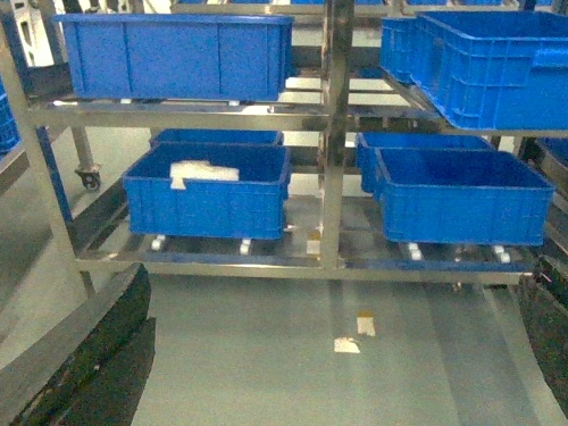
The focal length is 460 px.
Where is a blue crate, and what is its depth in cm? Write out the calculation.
Position in the image: (243, 209)
Opposite edges: (124, 187), (286, 193)
Size in pixels = √((286 - 124)² + (193 - 187)²) = 162 px
True size ≈ 41.8 cm
Depth = focal length × true size / size in pixels = 460 × 41.8 / 162 = 118.7 cm
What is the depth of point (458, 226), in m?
1.20
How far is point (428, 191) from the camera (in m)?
1.16
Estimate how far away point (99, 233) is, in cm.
128.0
